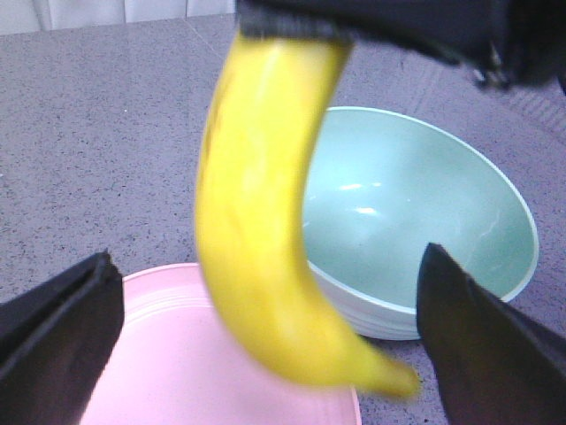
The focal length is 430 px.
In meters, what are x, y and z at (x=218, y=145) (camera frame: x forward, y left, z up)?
(0.125, 0.019, 0.014)

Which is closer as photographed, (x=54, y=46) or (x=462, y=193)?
(x=462, y=193)

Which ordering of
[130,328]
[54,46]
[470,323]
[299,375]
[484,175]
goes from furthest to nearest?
[54,46] > [484,175] > [130,328] > [299,375] > [470,323]

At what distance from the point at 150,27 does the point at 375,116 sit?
1.312 ft

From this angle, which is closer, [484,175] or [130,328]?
[130,328]

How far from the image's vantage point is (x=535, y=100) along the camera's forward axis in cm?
66.1

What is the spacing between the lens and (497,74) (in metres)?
0.11

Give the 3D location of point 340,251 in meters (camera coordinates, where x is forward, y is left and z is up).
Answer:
(0.371, -0.048, -0.050)

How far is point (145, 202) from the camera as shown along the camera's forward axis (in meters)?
0.38

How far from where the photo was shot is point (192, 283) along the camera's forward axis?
0.31 meters

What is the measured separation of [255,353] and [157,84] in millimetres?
461

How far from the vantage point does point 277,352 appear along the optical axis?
0.12 metres

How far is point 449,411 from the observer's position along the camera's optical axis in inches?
3.70

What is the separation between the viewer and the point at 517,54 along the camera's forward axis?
0.334ft

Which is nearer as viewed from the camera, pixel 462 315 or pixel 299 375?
pixel 462 315

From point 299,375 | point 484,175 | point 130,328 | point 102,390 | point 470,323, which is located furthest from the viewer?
point 484,175

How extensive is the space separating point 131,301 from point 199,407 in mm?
82

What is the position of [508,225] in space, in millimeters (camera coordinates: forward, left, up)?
(313, -161, -23)

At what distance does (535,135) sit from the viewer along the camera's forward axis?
584 mm

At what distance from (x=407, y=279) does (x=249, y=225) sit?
10.97 inches

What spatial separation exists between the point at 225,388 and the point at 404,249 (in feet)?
0.62

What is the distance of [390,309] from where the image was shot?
229mm
